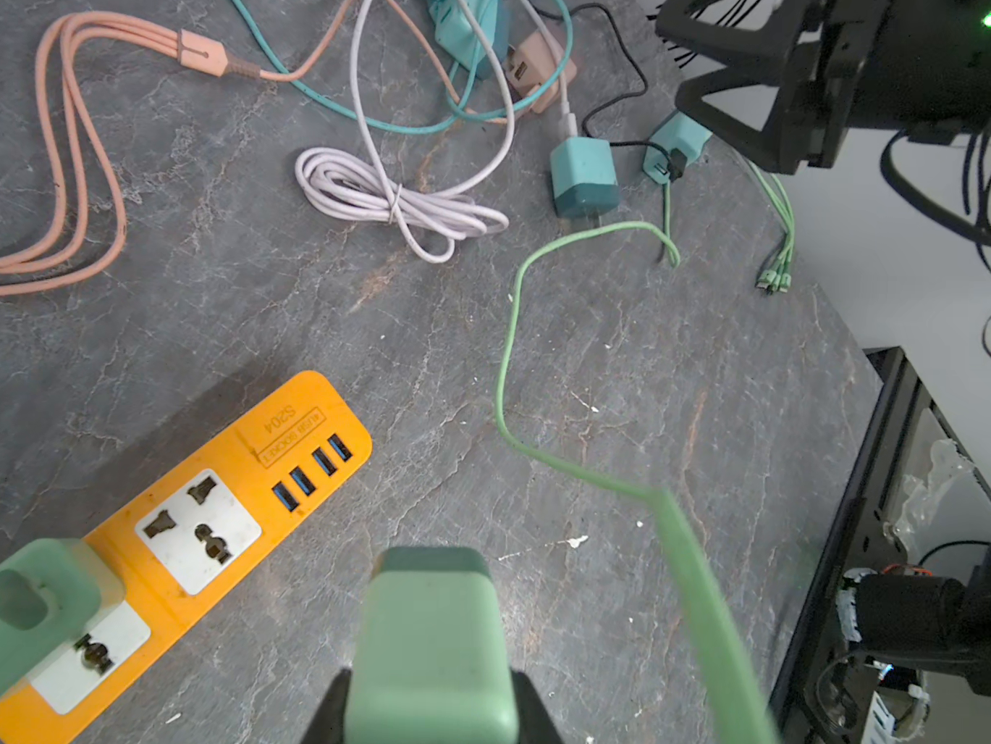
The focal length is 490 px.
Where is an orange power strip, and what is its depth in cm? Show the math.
Location: (192, 534)
Endpoints: (118, 511), (210, 608)
Apparent size = sqrt((210 - 118)**2 + (608 - 511)**2) = 134 px
Physical size ~ 4.8 cm
Depth = focal length * physical size / apparent size = 490 * 4.8 / 134 = 17.6 cm
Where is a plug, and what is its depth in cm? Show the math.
Location: (583, 166)
Endpoints: (552, 180), (615, 171)
Apparent size = sqrt((615 - 552)**2 + (180 - 171)**2) = 64 px
Physical size ~ 4.5 cm
Depth = focal length * physical size / apparent size = 490 * 4.5 / 64 = 34.5 cm
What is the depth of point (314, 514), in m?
0.239
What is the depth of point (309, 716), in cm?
22.0
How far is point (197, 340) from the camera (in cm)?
23.3
